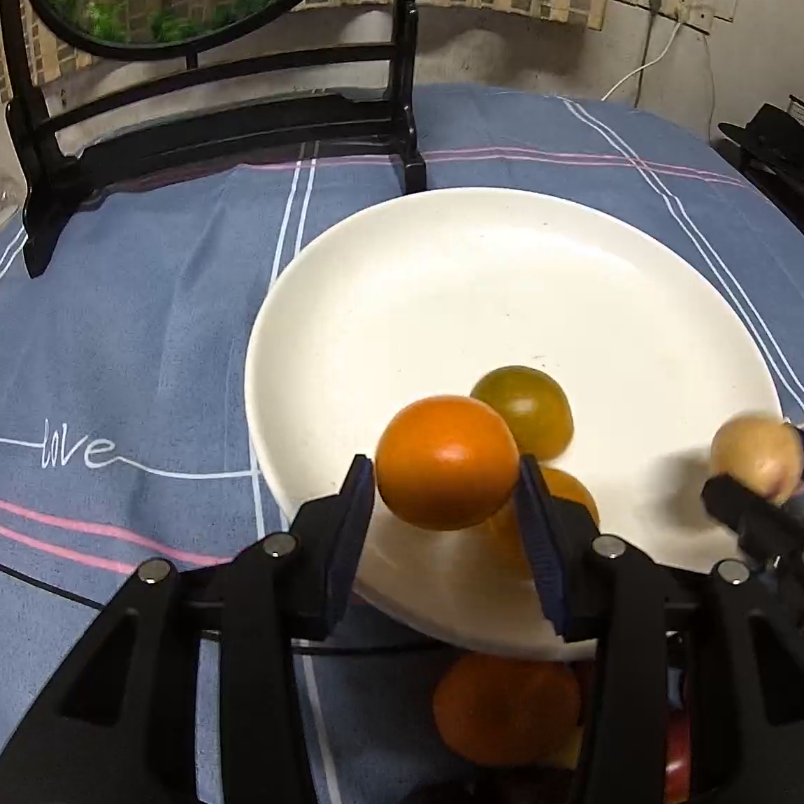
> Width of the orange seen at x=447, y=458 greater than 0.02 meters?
yes
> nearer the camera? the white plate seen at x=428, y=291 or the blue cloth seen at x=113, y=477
Should be the blue cloth.
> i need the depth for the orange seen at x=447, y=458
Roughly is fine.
Roughly 10 centimeters from the viewpoint.
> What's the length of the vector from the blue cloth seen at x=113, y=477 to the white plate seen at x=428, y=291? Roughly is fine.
18 centimeters
